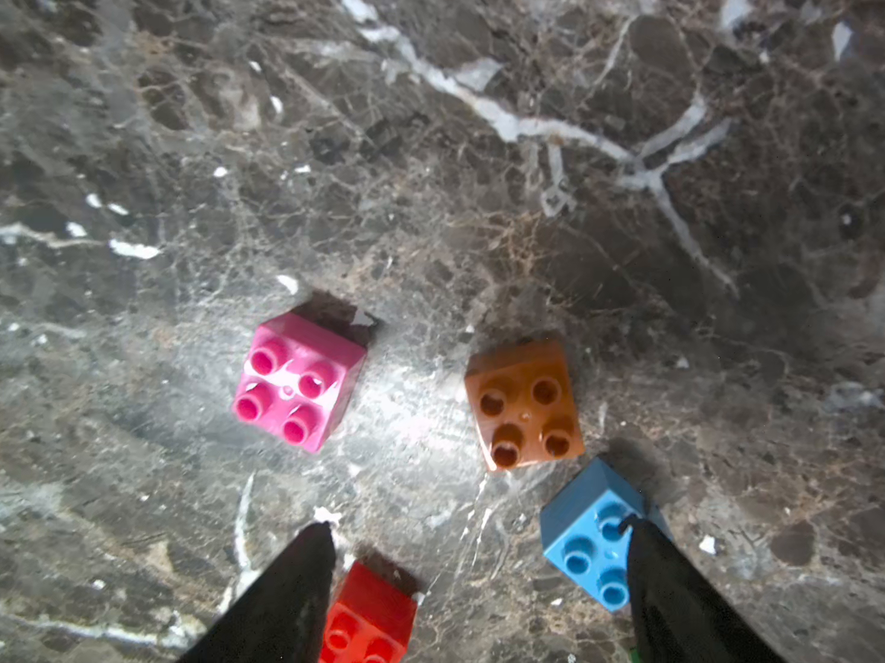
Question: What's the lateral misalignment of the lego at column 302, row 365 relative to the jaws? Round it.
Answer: 6 centimeters left

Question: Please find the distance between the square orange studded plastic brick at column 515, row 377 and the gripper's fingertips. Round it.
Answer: 5 centimeters

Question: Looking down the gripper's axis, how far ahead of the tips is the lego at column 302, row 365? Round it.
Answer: 5 centimeters

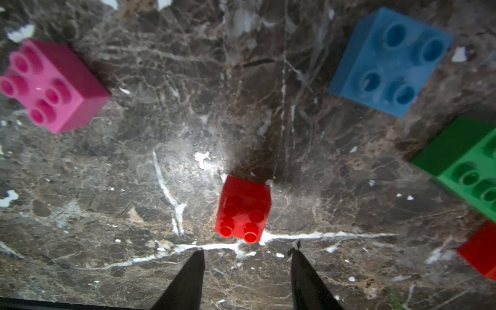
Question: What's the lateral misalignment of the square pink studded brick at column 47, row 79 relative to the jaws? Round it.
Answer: 10 centimeters left

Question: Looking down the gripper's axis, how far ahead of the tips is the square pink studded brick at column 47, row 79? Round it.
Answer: 3 centimeters

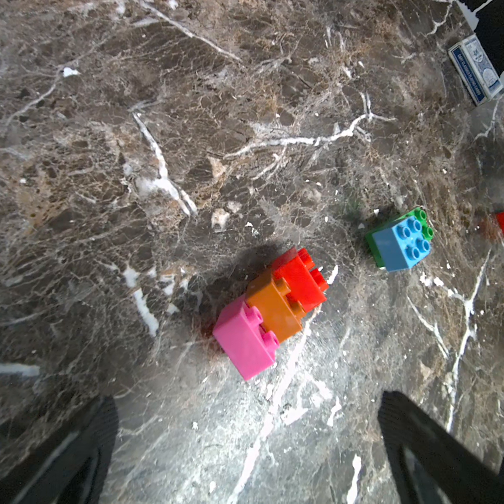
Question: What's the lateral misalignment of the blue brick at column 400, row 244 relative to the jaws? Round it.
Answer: 12 centimeters right

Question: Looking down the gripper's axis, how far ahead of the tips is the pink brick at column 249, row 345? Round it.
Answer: 5 centimeters

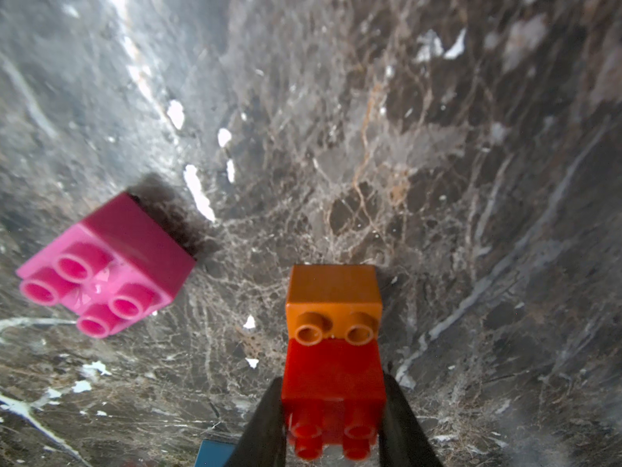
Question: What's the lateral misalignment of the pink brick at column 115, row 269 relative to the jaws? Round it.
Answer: 6 centimeters left

